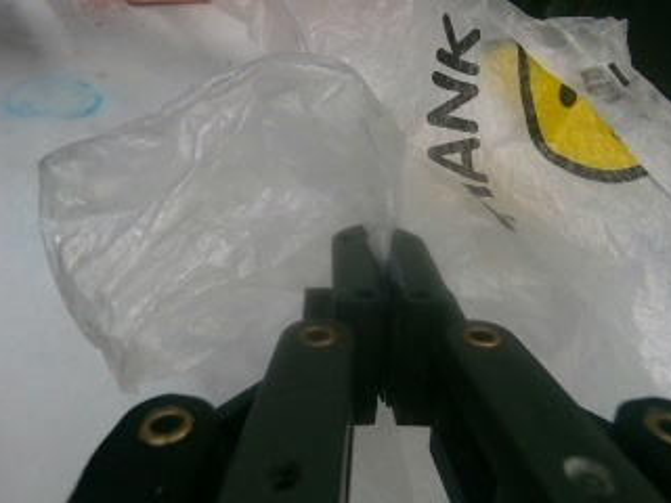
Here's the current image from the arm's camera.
- I'm trying to tell which is farther from the camera, the spot at (7, 237) or the spot at (552, 460).
- The spot at (7, 237).
- Tell me: the spot at (97, 47) or the spot at (5, 460), which is nearer the camera?
- The spot at (5, 460).
- the camera and the spot at (101, 89) less than 60 cm apart? (Y/N)
- Y.
- The spot at (70, 74): less than 62 cm from camera? (Y/N)
- Y.
